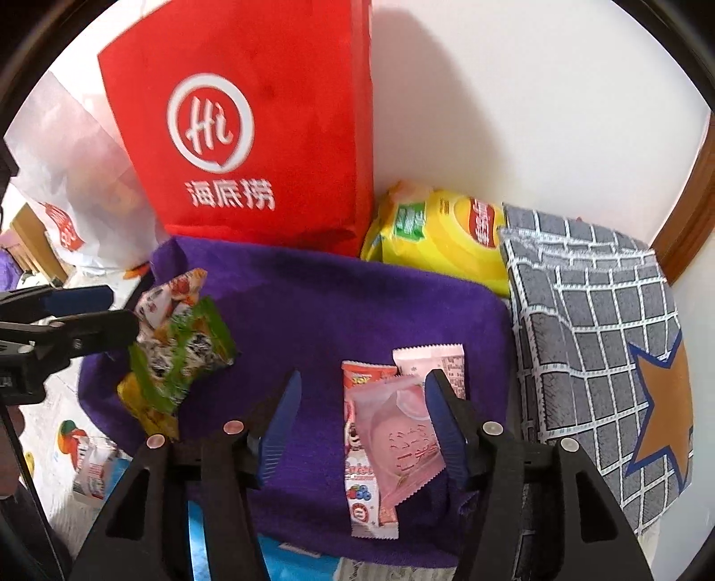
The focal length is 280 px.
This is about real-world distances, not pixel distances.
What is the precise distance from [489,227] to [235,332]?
253mm

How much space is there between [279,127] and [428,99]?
15.5cm

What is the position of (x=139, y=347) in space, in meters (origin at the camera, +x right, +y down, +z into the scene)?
(-0.155, 0.030, 0.143)

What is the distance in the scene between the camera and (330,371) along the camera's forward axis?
199 millimetres

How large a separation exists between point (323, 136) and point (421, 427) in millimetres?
180

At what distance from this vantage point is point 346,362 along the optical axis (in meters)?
0.201

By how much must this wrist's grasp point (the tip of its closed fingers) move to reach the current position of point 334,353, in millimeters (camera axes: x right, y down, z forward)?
(-23, 2, 78)

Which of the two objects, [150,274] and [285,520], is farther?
[150,274]

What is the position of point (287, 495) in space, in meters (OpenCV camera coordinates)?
(-0.050, 0.127, 0.146)

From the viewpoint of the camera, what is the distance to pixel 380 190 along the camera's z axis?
0.297 m

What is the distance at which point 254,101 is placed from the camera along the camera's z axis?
5.06 inches

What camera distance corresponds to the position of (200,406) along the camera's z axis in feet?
0.586

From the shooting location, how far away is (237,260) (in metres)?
0.242

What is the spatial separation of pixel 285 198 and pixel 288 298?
0.286 feet

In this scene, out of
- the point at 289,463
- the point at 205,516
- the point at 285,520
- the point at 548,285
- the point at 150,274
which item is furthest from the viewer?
the point at 150,274

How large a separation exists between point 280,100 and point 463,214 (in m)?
0.189

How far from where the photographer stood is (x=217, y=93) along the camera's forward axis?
12.2 cm

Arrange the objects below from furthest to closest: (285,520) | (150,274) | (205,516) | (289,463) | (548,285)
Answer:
(150,274), (548,285), (289,463), (285,520), (205,516)

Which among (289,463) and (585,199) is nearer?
(289,463)

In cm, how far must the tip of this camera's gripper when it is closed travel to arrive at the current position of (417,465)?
5.9

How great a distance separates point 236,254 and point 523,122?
0.315m

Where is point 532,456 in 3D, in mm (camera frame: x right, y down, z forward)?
(53, 47, 64)

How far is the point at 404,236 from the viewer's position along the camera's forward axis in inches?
9.03

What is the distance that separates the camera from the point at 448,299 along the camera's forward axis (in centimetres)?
21.1

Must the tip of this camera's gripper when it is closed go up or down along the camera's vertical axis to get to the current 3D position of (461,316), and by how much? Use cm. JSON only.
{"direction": "up", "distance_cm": 2.6}

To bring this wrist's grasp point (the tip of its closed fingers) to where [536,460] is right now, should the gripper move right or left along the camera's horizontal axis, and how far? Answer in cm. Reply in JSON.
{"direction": "right", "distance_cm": 5.2}

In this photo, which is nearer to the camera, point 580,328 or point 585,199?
point 580,328
